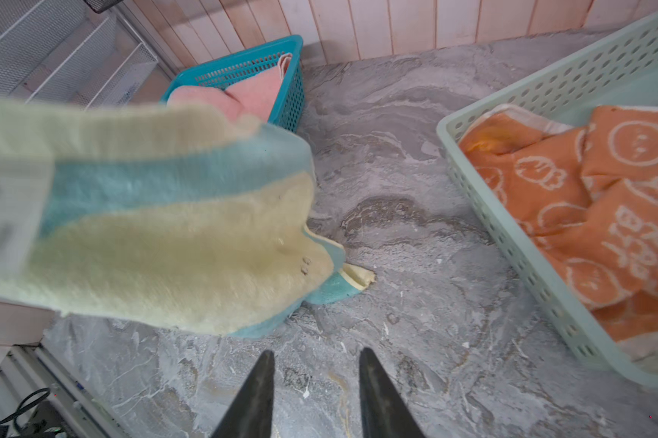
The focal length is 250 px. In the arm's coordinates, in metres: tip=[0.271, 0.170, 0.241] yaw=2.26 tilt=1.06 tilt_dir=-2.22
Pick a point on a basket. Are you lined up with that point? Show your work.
Basket: pixel (618, 70)
Where the gripper would land, going straight down: (392, 375)
Gap right in the picture ≈ 0.300 m
Gap up in the picture ≈ 0.278 m
Picture right, in the arm's axes = (cos(yaw), sin(yaw)) = (cos(2.26), sin(2.26)) = (-0.636, 0.772)
Picture up, in the arm's axes = (-sin(yaw), cos(yaw)) = (-0.772, -0.636)
Move = gap right · picture right + gap up · picture up = 0.300 · (-0.636, 0.772) + 0.278 · (-0.772, -0.636) = (-0.405, 0.055) m
Target = tip + move = (0.271, 0.170) + (-0.405, 0.055) = (-0.134, 0.225) m
Distance to move = √((-0.405)² + 0.055²) = 0.409 m
Lined up (within 0.02 m)? 0.409 ≥ 0.02, so no
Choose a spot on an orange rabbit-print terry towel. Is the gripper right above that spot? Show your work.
Orange rabbit-print terry towel: pixel (595, 187)
Where the gripper would land, going straight down: (392, 375)
Gap right in the picture ≈ 0.228 m
Gap up in the picture ≈ 0.151 m
Picture right, in the arm's axes = (cos(yaw), sin(yaw)) = (cos(2.26), sin(2.26)) = (-0.636, 0.772)
Picture up, in the arm's axes = (-sin(yaw), cos(yaw)) = (-0.772, -0.636)
Move = gap right · picture right + gap up · picture up = 0.228 · (-0.636, 0.772) + 0.151 · (-0.772, -0.636) = (-0.262, 0.080) m
Target = tip + move = (0.271, 0.170) + (-0.262, 0.080) = (0.009, 0.250) m
Distance to move = √((-0.262)² + 0.080²) = 0.274 m
Lined up (within 0.02 m)? 0.274 ≥ 0.02, so no
